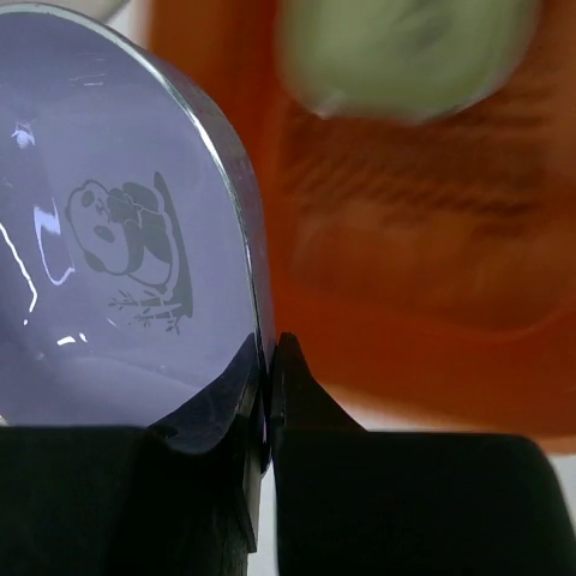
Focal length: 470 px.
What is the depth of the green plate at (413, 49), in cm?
31.8
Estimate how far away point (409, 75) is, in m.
0.310
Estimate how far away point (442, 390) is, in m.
0.261
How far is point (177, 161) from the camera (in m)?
0.156
